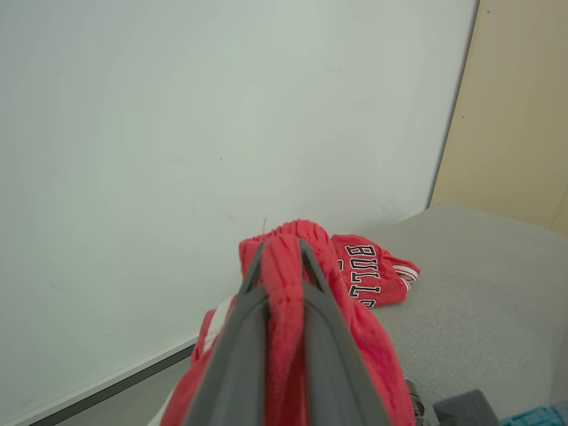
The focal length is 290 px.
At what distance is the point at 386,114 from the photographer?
4.001ft

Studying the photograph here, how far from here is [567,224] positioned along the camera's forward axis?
1418mm

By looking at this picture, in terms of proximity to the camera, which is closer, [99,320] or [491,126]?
[99,320]

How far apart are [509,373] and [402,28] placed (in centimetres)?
118.6

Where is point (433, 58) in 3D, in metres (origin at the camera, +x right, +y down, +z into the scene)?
(0.700, -0.723, 1.365)

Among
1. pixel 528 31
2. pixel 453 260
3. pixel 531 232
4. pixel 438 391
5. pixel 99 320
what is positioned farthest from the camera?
pixel 528 31

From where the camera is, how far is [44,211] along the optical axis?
1.736 ft

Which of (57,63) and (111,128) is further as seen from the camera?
(111,128)

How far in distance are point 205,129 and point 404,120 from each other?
0.994 metres

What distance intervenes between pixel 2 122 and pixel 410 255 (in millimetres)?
966

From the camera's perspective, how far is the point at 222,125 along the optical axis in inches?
29.02

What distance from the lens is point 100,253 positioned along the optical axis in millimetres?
617

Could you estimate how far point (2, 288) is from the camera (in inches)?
20.08

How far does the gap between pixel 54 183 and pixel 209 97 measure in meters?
0.376

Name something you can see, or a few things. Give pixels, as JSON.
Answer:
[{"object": "red cloth", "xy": [281, 278]}]

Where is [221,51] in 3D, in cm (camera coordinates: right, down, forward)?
(-14.7, -38.1, 68.3)

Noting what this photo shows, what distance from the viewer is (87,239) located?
59.3 centimetres

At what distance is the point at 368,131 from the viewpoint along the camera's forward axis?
1.167 m
